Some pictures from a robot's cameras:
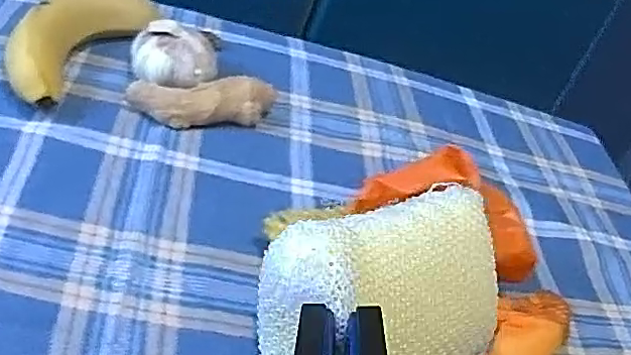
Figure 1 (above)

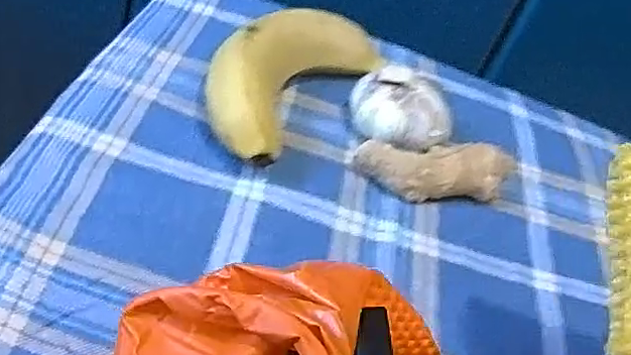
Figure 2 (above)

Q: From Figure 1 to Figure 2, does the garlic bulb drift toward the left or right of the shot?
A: right
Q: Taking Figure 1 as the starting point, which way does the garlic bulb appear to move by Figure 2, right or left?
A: right
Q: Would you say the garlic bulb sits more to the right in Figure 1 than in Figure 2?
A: no
